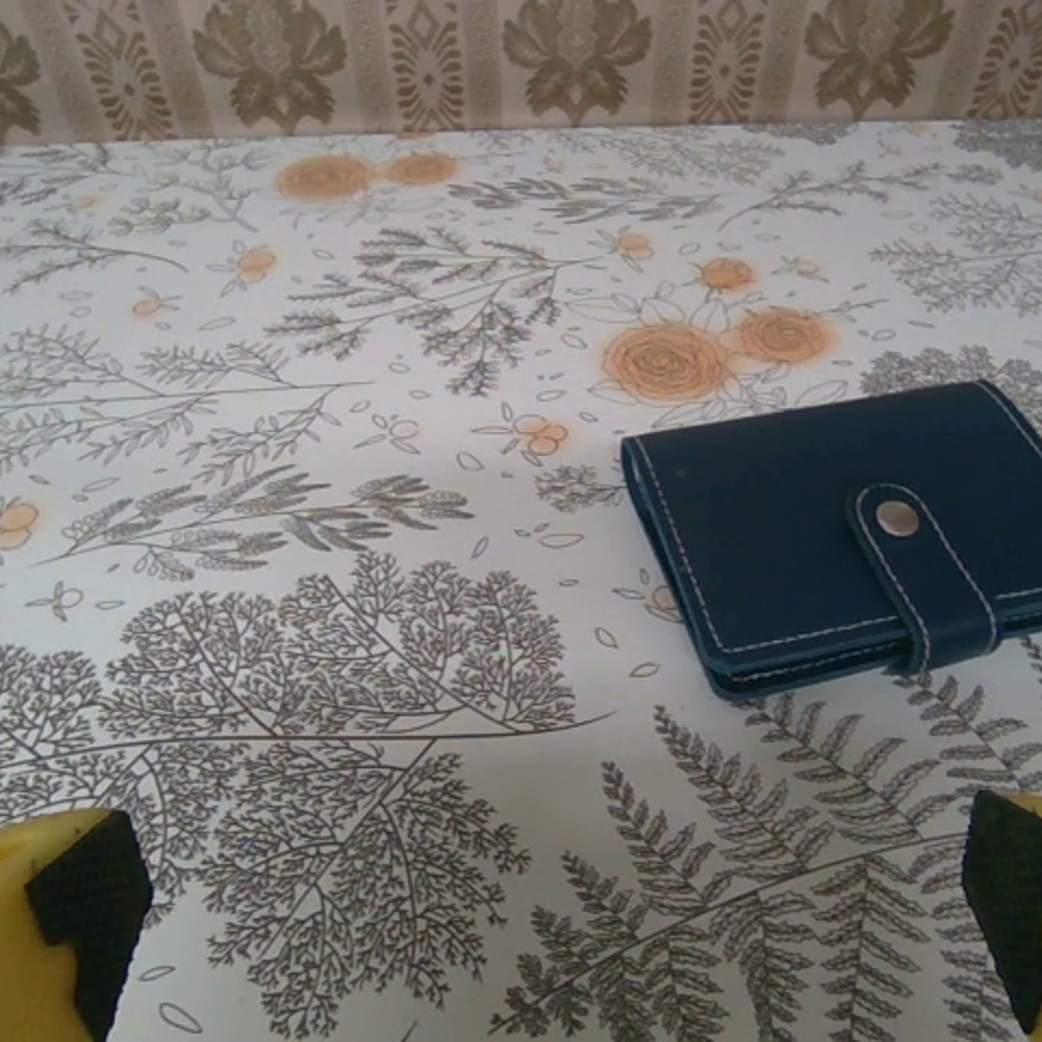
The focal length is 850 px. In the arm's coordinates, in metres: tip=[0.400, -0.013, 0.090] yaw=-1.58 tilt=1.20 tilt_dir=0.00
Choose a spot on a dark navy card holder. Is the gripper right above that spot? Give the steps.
Dark navy card holder: pixel (904, 532)
Spot straight below the gripper: (561, 1018)
Gap right in the picture ~ 0.080 m
Gap up in the picture ~ 0.093 m
Picture right, in the arm's axes = (cos(yaw), sin(yaw)) = (cos(-1.58), sin(-1.58)) = (-0.009, -1.000)
Picture up, in the arm's axes = (-sin(yaw), cos(yaw)) = (1.000, -0.009)
Move = gap right * picture right + gap up * picture up = 0.080 * (-0.009, -1.000) + 0.093 * (1.000, -0.009) = (0.092, -0.081) m
Goal = tip + move = (0.400, -0.013) + (0.092, -0.081) = (0.492, -0.094) m
Length of the move = sqrt(0.092**2 + (-0.081)**2) = 0.123 m
Lined up (within 0.02 m)? 0.123 >= 0.02, so no
